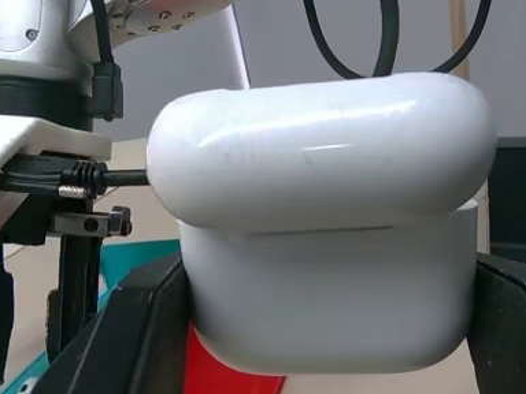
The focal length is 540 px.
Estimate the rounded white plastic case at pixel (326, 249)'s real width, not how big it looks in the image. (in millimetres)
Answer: My estimate is 47 millimetres.
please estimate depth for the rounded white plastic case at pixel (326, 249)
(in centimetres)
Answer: Somewhere near 8.5 centimetres.
